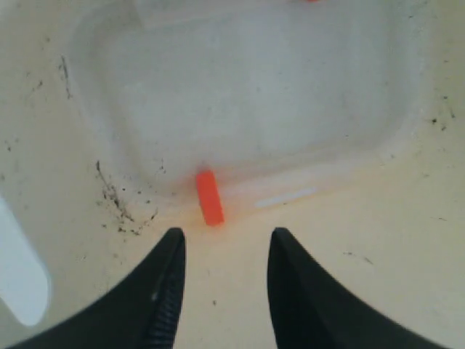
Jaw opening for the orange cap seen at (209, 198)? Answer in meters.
Roughly 0.013 m
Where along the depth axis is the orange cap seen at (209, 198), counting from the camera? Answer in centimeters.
Roughly 24.1 cm
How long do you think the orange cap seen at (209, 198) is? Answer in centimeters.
Roughly 3.8 cm
